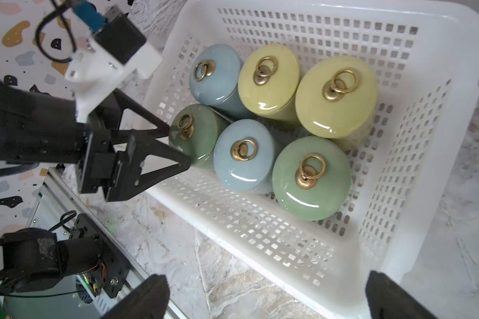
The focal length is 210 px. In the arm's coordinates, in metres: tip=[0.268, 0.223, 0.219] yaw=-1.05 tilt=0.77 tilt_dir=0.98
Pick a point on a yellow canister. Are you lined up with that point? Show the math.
Yellow canister: at (336, 94)
Where the gripper would land if lowered straight down: (331, 239)
Gap right in the picture: about 0.026 m
Gap up in the picture: about 0.132 m
Picture right, in the arm's axes = (cos(yaw), sin(yaw)) = (cos(-1.05), sin(-1.05)) = (0.498, -0.867)
Picture up, in the arm's axes = (-sin(yaw), cos(yaw)) = (0.867, 0.498)
Move = gap right * picture right + gap up * picture up = 0.026 * (0.498, -0.867) + 0.132 * (0.867, 0.498) = (0.127, 0.043) m
Target = tip + move = (0.268, 0.223) + (0.127, 0.043) = (0.395, 0.266) m
Length of the move = sqrt(0.127^2 + 0.043^2) = 0.134 m
Lined up (within 0.02 m)? 0.134 >= 0.02, so no
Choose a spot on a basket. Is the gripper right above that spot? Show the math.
Basket: at (422, 42)
Where the gripper would land if lowered straight down: (331, 239)
Gap right in the picture: about 0.105 m
Gap up in the picture: about 0.176 m
Picture right, in the arm's axes = (cos(yaw), sin(yaw)) = (cos(-1.05), sin(-1.05)) = (0.498, -0.867)
Picture up, in the arm's axes = (-sin(yaw), cos(yaw)) = (0.867, 0.498)
Move = gap right * picture right + gap up * picture up = 0.105 * (0.498, -0.867) + 0.176 * (0.867, 0.498) = (0.205, -0.003) m
Target = tip + move = (0.268, 0.223) + (0.205, -0.003) = (0.473, 0.220) m
Length of the move = sqrt(0.205^2 + (-0.003)^2) = 0.205 m
Lined up (within 0.02 m)? 0.205 >= 0.02, so no
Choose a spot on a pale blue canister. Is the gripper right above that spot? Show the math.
Pale blue canister: at (246, 149)
Where the gripper would land if lowered straight down: (331, 239)
Gap right in the picture: about -0.073 m
Gap up in the picture: about 0.094 m
Picture right, in the arm's axes = (cos(yaw), sin(yaw)) = (cos(-1.05), sin(-1.05)) = (0.498, -0.867)
Picture up, in the arm's axes = (-sin(yaw), cos(yaw)) = (0.867, 0.498)
Move = gap right * picture right + gap up * picture up = -0.073 * (0.498, -0.867) + 0.094 * (0.867, 0.498) = (0.045, 0.110) m
Target = tip + move = (0.268, 0.223) + (0.045, 0.110) = (0.313, 0.333) m
Length of the move = sqrt(0.045^2 + 0.110^2) = 0.119 m
Lined up (within 0.02 m)? 0.119 >= 0.02, so no
